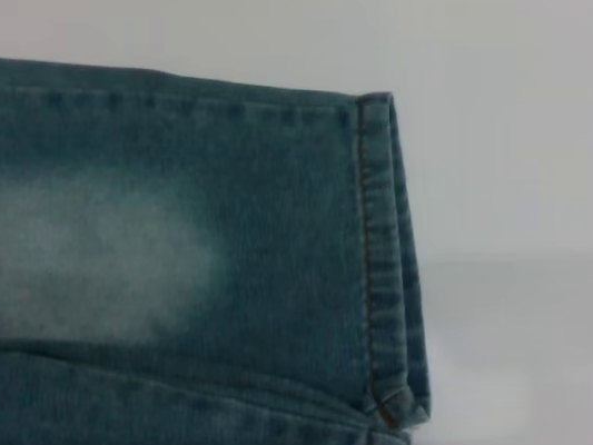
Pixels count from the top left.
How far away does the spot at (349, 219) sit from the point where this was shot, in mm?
Around 326 millimeters

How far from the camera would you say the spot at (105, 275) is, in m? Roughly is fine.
Around 0.31 meters

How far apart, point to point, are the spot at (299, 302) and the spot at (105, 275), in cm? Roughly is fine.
Around 9 centimeters

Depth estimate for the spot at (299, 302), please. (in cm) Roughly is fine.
Around 31 centimeters

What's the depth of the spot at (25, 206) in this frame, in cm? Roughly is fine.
Around 32 centimeters

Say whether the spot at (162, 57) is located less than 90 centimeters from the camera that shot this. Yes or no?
Yes

